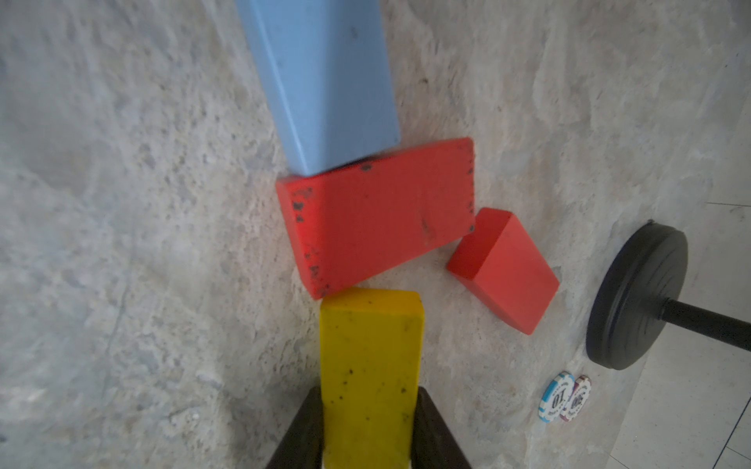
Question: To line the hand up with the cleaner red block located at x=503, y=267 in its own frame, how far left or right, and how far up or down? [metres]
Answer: 0.055m to the right and 0.034m up

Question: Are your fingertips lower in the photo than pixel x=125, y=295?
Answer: yes

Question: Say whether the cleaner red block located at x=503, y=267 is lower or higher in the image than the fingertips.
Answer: higher

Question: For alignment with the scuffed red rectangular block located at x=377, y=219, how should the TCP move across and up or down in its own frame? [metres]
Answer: 0.003m to the right and 0.062m up

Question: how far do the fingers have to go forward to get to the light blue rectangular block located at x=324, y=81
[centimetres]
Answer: 0.5cm

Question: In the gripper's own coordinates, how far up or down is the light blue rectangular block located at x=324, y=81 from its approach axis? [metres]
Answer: 0.092m up

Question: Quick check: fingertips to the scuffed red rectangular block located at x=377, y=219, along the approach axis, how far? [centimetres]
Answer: 0.5cm

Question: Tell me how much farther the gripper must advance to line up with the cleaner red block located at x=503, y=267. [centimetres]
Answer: 2.8cm

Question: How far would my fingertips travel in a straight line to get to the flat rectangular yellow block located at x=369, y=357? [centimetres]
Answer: 2.7cm

